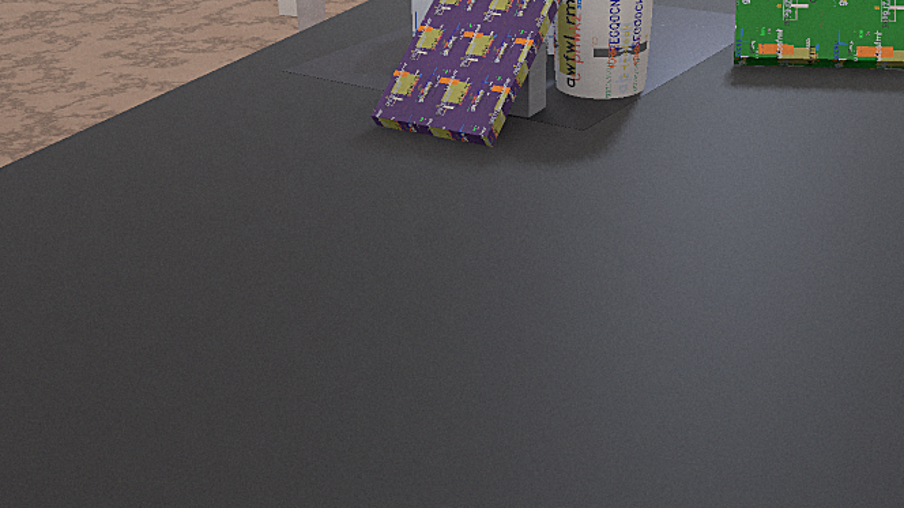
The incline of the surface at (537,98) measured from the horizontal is 90°.
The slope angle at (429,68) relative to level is 37°.
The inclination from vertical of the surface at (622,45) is 3°.
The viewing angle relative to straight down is 64°.
